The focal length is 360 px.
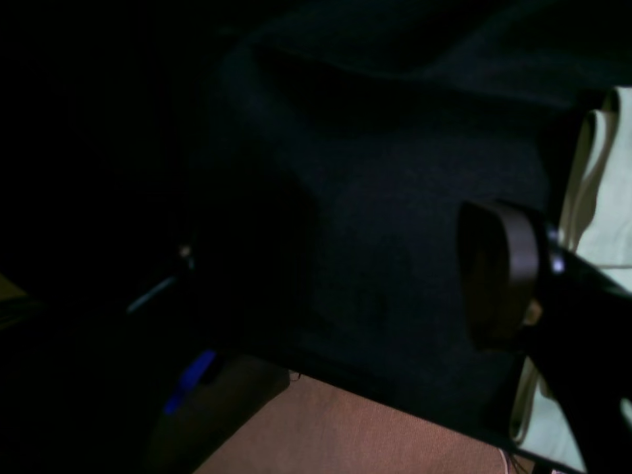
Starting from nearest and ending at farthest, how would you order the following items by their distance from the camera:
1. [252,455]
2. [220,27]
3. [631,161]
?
1. [631,161]
2. [220,27]
3. [252,455]

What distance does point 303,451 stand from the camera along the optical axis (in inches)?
43.89

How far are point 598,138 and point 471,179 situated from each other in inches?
2.28

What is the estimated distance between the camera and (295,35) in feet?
0.652

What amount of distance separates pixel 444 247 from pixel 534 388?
0.278 feet

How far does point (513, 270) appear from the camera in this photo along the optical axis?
0.066m

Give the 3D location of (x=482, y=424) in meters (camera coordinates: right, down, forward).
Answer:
(0.093, 0.106, 0.188)

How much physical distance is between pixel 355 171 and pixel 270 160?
0.171 ft

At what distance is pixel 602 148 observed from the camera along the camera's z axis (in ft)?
0.470

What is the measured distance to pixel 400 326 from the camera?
205 millimetres

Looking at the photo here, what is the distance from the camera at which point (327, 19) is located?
193 millimetres

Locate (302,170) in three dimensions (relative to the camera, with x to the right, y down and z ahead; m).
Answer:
(-0.007, -0.039, 0.215)

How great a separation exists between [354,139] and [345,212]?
1.65 inches

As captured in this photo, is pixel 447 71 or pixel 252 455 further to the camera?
pixel 252 455

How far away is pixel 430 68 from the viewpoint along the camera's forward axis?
17.7 centimetres

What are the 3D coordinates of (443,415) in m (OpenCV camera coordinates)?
(0.074, 0.103, 0.198)

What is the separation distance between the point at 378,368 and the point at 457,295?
0.066 meters

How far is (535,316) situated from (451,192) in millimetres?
125

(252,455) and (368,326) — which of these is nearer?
(368,326)

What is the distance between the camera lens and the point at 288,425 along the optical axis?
112.8 cm

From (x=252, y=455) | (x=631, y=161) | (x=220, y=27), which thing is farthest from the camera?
(x=252, y=455)

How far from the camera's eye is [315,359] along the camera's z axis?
0.228 m

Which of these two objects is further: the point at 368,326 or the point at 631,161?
the point at 368,326
